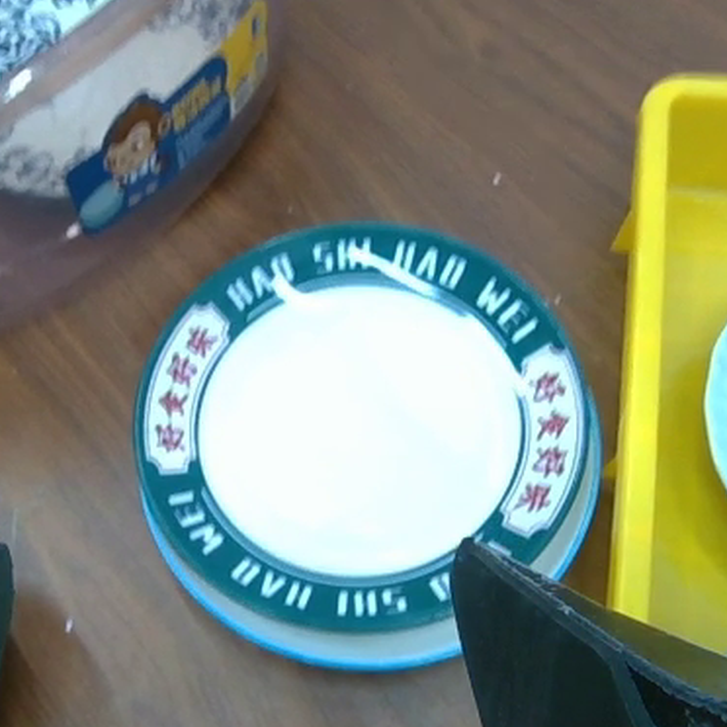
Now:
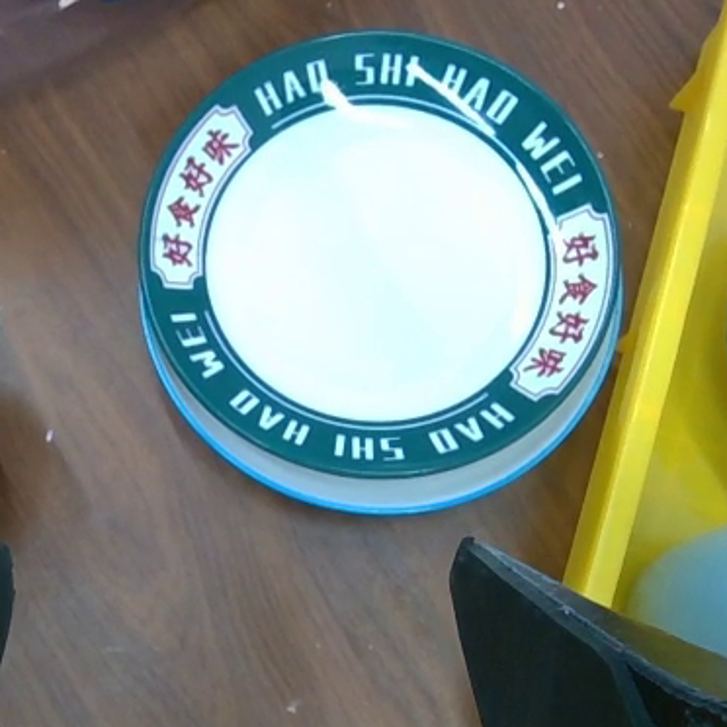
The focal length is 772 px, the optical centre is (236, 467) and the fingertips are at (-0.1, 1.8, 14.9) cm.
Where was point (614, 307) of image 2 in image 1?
[590, 437]
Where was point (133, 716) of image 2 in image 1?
out of view
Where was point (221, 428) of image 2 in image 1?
[226, 601]
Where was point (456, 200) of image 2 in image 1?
[425, 360]
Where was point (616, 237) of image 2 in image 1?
[578, 371]
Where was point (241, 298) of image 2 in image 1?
[235, 475]
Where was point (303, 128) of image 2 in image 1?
[275, 315]
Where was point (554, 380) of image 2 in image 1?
[543, 514]
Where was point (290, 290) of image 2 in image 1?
[280, 461]
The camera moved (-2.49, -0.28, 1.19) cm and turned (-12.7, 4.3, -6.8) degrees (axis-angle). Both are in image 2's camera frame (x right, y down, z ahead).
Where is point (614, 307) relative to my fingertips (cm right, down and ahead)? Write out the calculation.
Same point in image 1: (590, 437)
Lens distortion: small
Corrected for the turn = (590, 437) rotated by (12.7, -4.3, 6.8) degrees = (542, 305)
Disparity in x = 542 - 614 = -72 px
Pixels from centre = 542 - 236 = 306 px
Depth = (focal length * move right - pixels from centre * move ahead) / disparity = (772 * (-2.49) - 306 * 1.19) / (-72) = (-1922.28 - 364.14) / (-72) = -2286.42 / (-72) = 31.8 cm
Right of the camera: about 15.7 cm
Down from the camera: about -6.6 cm
Offset = (right, down, depth) - fingertips = (15.7, -6.6, 31.8) - (-0.1, 1.8, 14.9) = (15.8, -8.4, 16.9) cm
Would closing now pinch that exact spot? no
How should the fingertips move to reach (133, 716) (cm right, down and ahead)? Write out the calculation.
Same point in image 1: out of view, so can't triangulate
Depth: about 33.8 cm
Right of the camera = (x - centre x) * depth / focal length = (133 - 236) * 33.8 / 772 = -4.5 cm
Down from the camera = (y - centre y) * depth / focal length = (716 - 467) * 33.8 / 772 = 10.9 cm
Offset = (right, down, depth) - fingertips = (-4.5, 10.9, 33.8) - (-0.1, 1.8, 14.9) = (-4.4, 9.1, 18.9) cm
Would closing now pinch that exact spot? no
